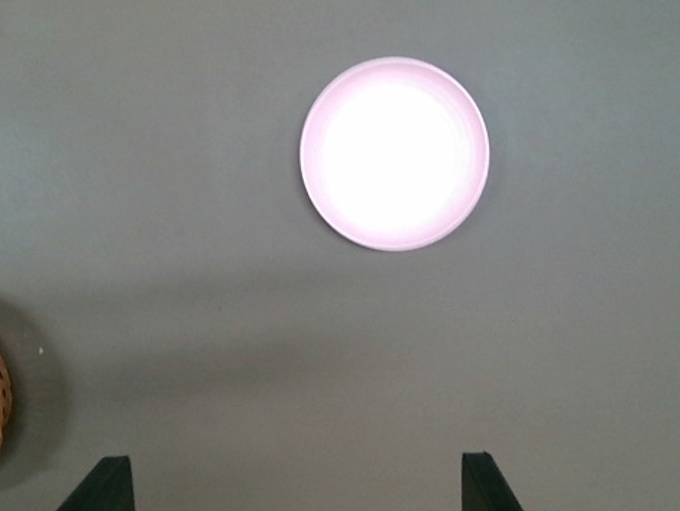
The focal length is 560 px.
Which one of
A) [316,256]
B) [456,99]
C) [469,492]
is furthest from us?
[316,256]

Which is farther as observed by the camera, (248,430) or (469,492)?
(248,430)

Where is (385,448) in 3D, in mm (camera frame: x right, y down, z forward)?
(53, 224, 650)

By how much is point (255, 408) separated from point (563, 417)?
356 mm

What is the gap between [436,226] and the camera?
602 mm

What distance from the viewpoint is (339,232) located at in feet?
1.970

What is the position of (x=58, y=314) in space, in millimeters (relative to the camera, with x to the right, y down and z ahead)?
(-323, 68, 635)

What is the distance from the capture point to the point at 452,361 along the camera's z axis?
2.088 ft

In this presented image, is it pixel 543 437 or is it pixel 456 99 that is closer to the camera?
pixel 456 99

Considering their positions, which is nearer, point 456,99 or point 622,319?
point 456,99

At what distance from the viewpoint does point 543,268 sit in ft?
2.044

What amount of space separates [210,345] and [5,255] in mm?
254

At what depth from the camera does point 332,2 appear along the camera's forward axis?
593 millimetres

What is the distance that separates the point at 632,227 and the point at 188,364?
20.50 inches

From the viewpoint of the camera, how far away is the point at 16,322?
0.637 metres

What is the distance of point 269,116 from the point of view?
607 millimetres

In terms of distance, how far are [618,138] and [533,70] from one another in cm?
11.9

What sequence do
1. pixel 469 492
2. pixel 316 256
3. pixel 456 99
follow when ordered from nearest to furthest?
pixel 469 492, pixel 456 99, pixel 316 256

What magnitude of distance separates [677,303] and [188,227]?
0.553 meters

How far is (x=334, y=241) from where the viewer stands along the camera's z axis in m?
0.622

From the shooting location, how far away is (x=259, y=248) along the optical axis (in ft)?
2.048

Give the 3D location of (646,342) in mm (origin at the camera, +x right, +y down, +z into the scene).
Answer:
(346, 98, 632)

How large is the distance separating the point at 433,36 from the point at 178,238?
0.352 meters
